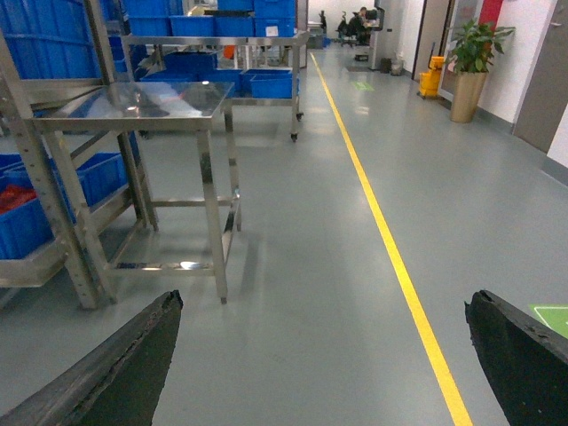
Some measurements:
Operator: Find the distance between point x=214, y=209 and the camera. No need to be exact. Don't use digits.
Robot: one hundred twenty-five centimetres
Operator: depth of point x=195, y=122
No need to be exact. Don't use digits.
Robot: one hundred eight centimetres
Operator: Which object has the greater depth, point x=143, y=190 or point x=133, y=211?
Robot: point x=133, y=211
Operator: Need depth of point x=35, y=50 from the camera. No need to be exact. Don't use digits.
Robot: one hundred twenty-seven centimetres
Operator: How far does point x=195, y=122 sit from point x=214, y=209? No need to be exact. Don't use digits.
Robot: thirty-one centimetres
